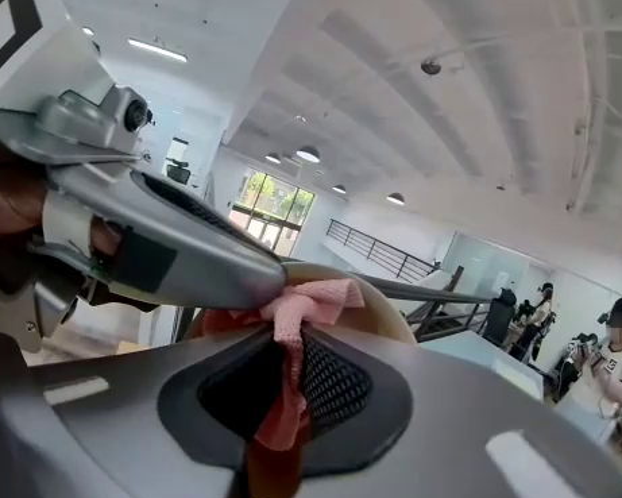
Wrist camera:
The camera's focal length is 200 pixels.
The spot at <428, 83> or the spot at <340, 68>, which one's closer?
the spot at <428, 83>
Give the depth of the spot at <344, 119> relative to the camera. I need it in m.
4.58 metres
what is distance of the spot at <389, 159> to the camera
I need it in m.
6.08 metres
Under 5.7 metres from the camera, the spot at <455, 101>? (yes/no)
yes
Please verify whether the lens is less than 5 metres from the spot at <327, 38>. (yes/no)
yes
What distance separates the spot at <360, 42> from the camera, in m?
2.10 metres
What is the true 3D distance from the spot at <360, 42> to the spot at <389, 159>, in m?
4.36 metres
